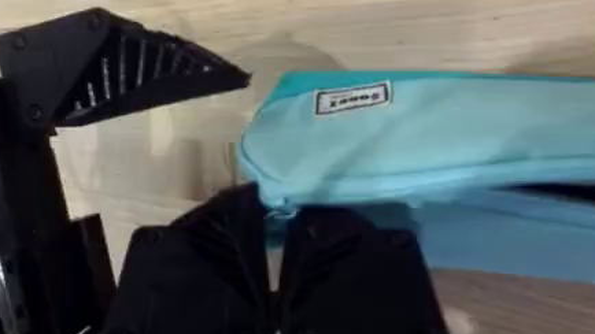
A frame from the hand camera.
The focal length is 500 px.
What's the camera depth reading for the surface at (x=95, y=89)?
20.7 centimetres.
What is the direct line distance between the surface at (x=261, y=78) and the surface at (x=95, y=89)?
15.0 centimetres.
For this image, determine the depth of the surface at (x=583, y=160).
18.4 centimetres.
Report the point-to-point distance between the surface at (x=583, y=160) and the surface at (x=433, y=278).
13.4 centimetres.
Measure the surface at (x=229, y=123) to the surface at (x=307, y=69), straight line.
7.0 centimetres.
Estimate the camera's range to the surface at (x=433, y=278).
29.8 centimetres.
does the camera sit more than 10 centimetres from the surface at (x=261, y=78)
Yes.
